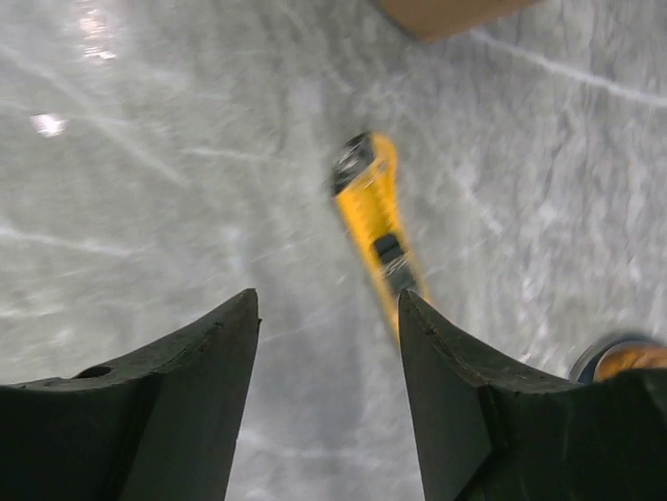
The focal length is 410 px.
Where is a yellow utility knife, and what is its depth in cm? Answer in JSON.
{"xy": [365, 169], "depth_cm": 18.0}
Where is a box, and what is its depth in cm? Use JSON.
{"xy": [431, 20], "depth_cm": 15.3}
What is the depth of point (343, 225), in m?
0.195
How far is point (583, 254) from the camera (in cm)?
23.1
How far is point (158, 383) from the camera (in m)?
0.070
